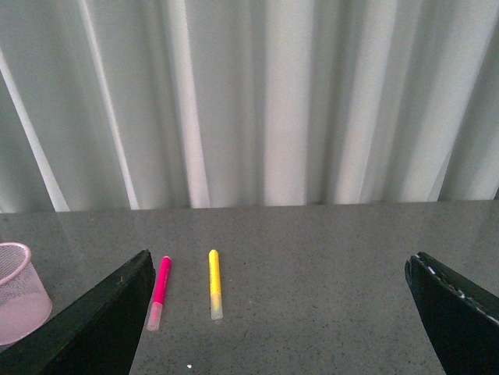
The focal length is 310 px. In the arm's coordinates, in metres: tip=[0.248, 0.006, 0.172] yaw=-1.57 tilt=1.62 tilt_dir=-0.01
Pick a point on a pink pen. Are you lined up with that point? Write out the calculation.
Pink pen: at (154, 316)
Spot straight below the gripper: below the image
Error right in the image ≈ -0.143 m
Error up in the image ≈ 0.215 m
Image right, in the arm's axes = (cos(yaw), sin(yaw)) = (cos(-1.57), sin(-1.57)) = (0.001, -1.000)
Image up, in the arm's axes = (-sin(yaw), cos(yaw)) = (1.000, 0.001)
Move = error right · image right + error up · image up = -0.143 · (0.001, -1.000) + 0.215 · (1.000, 0.001) = (0.215, 0.143) m
New position = tip + move = (0.248, 0.006) + (0.215, 0.143) = (0.463, 0.149) m
Distance to move = √(0.215² + 0.143²) = 0.258 m
Lined up (within 0.02 m)? 0.258 ≥ 0.02, so no
